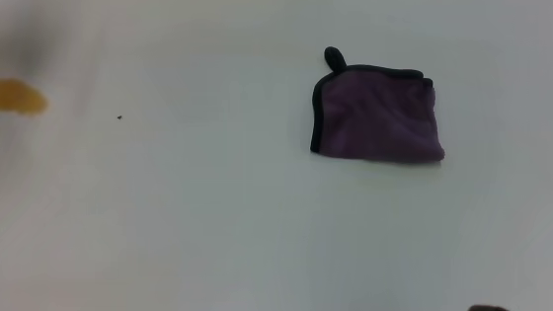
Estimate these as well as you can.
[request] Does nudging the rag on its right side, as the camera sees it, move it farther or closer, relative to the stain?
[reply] closer
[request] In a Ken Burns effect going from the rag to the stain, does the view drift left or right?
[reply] left
